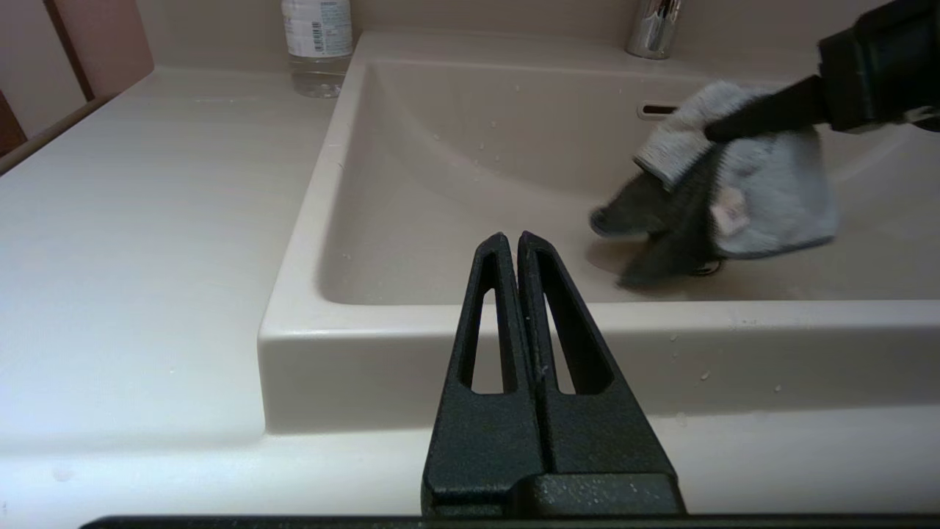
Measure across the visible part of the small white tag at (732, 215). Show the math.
Physical size: about 2.8 cm
Endpoints: (721, 189), (739, 231)
Apparent size = sqrt((739 - 721)^2 + (231 - 189)^2) = 46 px
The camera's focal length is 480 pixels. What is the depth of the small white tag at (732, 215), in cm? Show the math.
Depth = focal length * physical size / apparent size = 480 * 2.8 / 46 = 29.2 cm
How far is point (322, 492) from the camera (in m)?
0.183
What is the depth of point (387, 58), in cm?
44.4
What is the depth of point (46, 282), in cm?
26.8
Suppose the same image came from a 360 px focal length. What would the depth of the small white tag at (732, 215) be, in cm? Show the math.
Depth = focal length * physical size / apparent size = 360 * 2.8 / 46 = 21.9 cm
